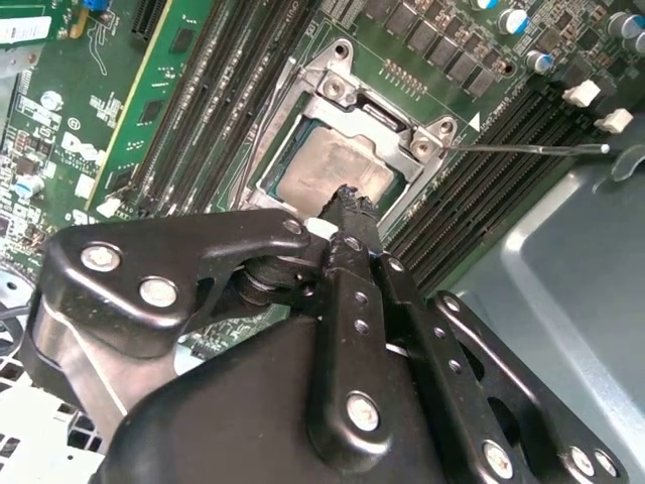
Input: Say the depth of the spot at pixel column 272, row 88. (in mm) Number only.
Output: 164
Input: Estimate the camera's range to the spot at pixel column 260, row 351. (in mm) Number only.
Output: 72
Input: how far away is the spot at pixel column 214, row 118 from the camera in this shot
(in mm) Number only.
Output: 170
